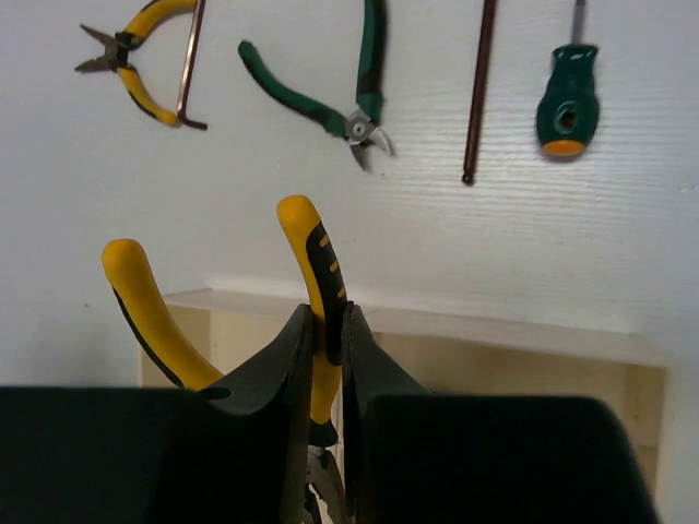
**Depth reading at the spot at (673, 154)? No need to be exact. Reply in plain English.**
25 centimeters.

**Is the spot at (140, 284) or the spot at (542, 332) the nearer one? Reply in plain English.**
The spot at (140, 284), by the look of it.

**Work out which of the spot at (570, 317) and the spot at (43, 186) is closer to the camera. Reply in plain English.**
The spot at (570, 317), by the look of it.

